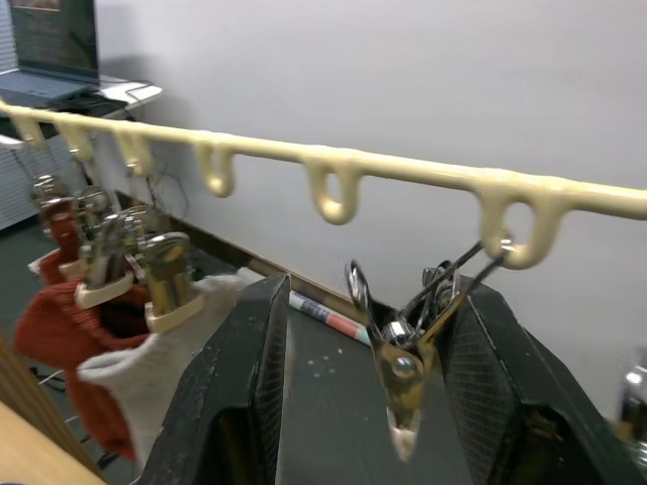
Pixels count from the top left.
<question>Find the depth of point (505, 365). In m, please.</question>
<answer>0.065 meters</answer>
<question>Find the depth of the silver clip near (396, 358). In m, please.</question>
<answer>0.083 meters</answer>
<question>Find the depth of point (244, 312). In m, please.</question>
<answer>0.079 meters</answer>
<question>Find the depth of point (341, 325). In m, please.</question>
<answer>1.115 meters</answer>
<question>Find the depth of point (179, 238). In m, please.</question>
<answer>0.176 meters</answer>
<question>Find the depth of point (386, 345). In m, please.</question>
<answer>0.086 meters</answer>
